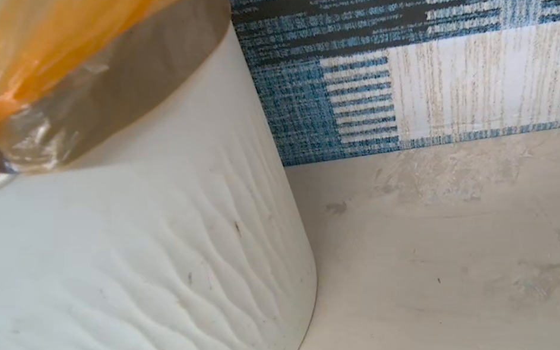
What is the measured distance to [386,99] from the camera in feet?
1.399

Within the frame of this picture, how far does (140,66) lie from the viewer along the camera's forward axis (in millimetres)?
156

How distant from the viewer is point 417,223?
365mm

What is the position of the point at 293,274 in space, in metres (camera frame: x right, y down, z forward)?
(0.012, 0.070, 0.299)

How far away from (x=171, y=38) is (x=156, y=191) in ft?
0.186

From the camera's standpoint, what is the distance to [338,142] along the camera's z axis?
0.476 metres

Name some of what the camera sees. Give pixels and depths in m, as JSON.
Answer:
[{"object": "bin", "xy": [84, 281], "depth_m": 0.179}]

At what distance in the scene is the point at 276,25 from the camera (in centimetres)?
40.3

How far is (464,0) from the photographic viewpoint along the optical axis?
0.345 meters

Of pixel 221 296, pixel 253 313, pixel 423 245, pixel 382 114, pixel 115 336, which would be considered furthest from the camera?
pixel 382 114

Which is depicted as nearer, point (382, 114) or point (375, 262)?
point (375, 262)

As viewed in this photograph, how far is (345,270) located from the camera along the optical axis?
14.20 inches

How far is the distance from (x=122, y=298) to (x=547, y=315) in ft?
0.941

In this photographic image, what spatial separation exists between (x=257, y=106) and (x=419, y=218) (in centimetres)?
20.2

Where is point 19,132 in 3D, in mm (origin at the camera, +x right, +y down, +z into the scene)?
(-71, -10, 135)

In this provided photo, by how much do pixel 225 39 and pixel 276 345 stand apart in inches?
7.86

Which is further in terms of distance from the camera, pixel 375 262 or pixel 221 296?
pixel 375 262

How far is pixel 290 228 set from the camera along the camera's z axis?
0.977 ft
